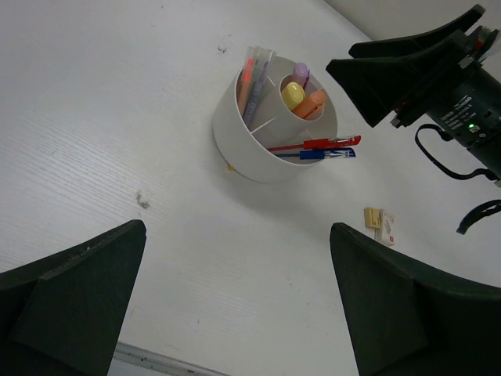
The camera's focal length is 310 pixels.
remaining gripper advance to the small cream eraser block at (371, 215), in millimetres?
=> 206 millimetres.
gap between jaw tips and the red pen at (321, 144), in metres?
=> That's about 0.223 metres.
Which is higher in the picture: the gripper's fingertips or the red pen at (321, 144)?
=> The red pen at (321, 144) is higher in the picture.
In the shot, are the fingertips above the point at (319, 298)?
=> Yes.
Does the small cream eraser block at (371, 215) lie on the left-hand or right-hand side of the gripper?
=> Right, that's it.
